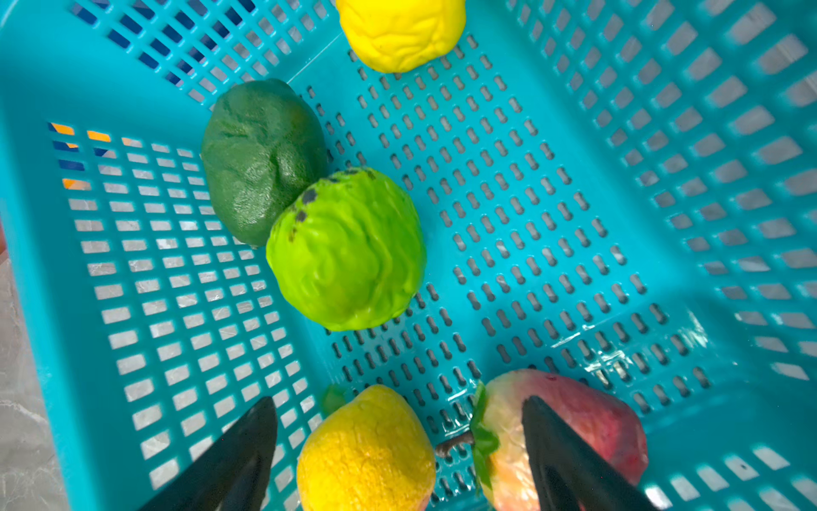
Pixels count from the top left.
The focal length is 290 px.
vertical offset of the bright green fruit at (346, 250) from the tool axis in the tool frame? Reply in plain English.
The up/down move of the end effector in its own frame that lines it up with the bright green fruit at (346, 250) is 3.4cm up.
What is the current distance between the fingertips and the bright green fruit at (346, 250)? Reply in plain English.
Measured at the fingertips, my distance to the bright green fruit at (346, 250) is 6.1cm.
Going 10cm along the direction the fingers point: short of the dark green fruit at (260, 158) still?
Nope
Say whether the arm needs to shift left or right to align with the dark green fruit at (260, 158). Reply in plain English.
The dark green fruit at (260, 158) lies to the gripper's left.
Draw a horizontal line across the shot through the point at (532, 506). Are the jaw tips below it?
Nope.
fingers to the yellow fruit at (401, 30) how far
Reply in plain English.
The straight-line distance between the gripper tips and the yellow fruit at (401, 30) is 15.3cm.
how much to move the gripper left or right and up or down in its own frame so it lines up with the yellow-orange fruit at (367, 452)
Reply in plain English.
To line the gripper up with the yellow-orange fruit at (367, 452) in its own frame, it should move 1.4cm left and 3.4cm down.
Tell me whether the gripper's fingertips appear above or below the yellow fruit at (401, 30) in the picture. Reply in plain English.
The gripper's fingertips appear below the yellow fruit at (401, 30) in the picture.
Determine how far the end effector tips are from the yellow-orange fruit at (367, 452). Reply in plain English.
The gap between the jaw tips and the yellow-orange fruit at (367, 452) is about 3.7cm.
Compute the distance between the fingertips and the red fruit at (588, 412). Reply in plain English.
From the fingertips, the distance to the red fruit at (588, 412) comes to 7.4cm.
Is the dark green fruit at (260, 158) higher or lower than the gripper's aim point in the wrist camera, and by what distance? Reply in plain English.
Aligning the fingers with the dark green fruit at (260, 158), as seen in the wrist camera, takes a vertical move of 6.3cm up.
